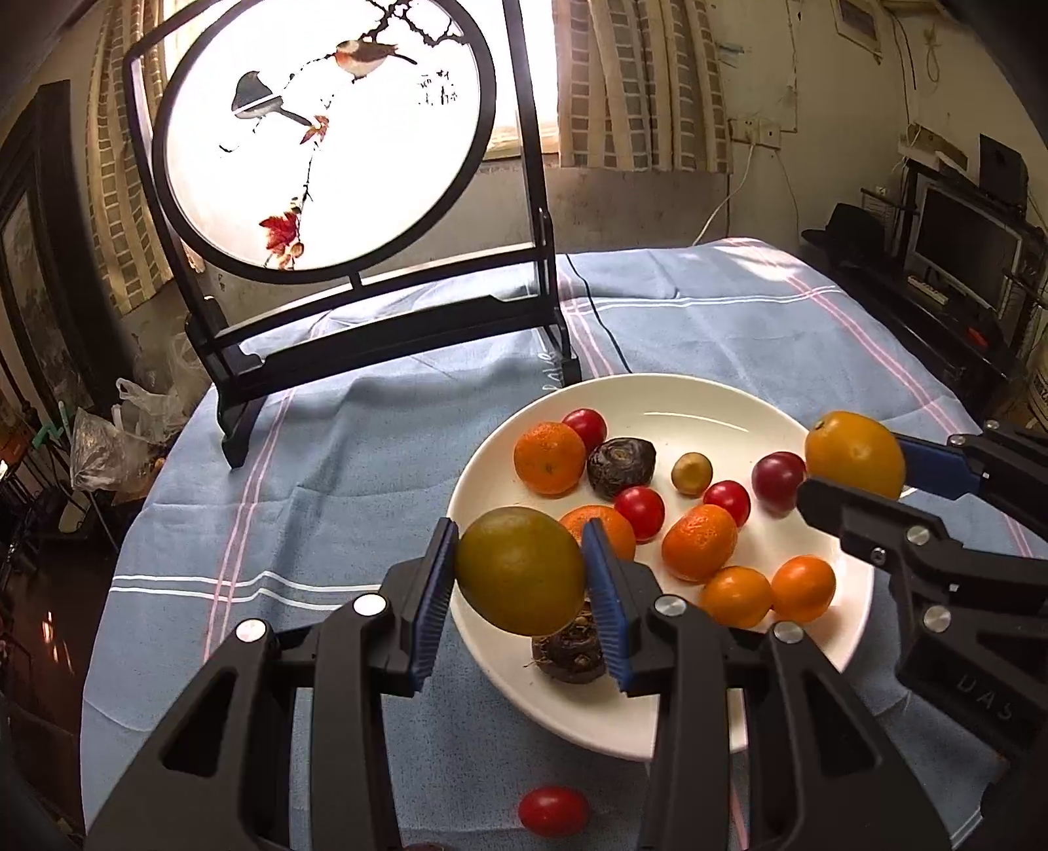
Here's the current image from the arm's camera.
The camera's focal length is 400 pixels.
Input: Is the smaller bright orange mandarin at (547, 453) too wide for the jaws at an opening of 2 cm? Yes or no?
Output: Yes.
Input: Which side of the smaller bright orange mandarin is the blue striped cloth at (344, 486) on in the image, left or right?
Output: Left.
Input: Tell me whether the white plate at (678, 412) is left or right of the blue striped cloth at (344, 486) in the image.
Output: Right.
